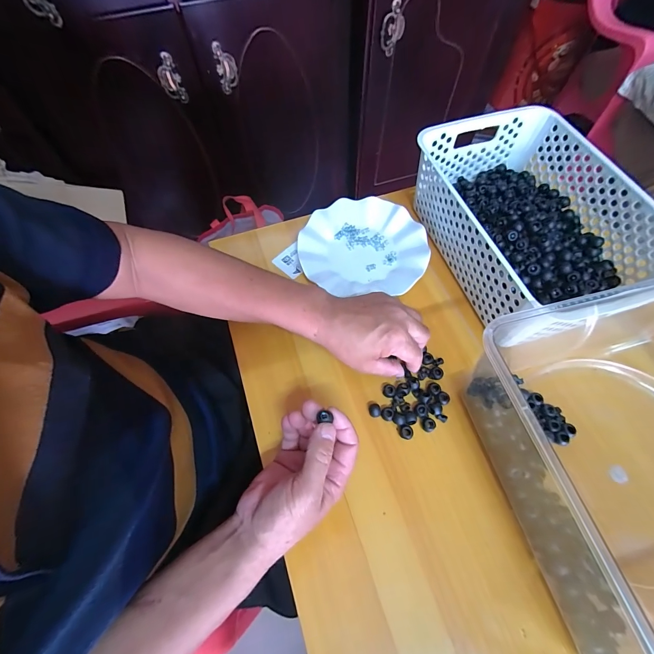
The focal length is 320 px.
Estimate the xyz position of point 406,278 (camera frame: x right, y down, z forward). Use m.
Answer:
(0.110, -0.067, 0.439)

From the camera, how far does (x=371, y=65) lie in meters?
0.709

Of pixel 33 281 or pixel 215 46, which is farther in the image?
pixel 215 46

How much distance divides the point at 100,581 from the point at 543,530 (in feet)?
1.169

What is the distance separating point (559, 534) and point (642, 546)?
0.107 m

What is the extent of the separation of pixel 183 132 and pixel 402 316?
0.785 metres

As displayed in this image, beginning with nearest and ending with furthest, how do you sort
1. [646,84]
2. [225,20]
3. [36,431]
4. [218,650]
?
1. [36,431]
2. [218,650]
3. [225,20]
4. [646,84]

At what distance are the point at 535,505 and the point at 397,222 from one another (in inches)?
15.23

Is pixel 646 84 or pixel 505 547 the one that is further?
pixel 646 84

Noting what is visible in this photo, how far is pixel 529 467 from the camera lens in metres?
0.323

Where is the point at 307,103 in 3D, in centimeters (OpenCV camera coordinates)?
(-4.7, -54.2, 77.2)

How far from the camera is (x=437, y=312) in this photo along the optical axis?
17.01 inches

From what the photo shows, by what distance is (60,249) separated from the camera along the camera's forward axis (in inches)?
10.06

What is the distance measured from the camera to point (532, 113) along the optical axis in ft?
1.458

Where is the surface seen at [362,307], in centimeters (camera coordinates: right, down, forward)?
(3.8, -2.1, 34.3)

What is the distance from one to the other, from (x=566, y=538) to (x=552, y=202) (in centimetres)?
41.3

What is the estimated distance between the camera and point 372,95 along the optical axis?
774mm

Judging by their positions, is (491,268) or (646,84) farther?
(646,84)

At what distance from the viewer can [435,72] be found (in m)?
0.734

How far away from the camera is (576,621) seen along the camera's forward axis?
0.262 m

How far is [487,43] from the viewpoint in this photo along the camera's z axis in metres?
0.745

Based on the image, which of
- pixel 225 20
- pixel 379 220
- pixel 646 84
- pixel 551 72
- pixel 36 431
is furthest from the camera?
pixel 551 72

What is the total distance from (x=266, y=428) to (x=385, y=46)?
2.634 ft
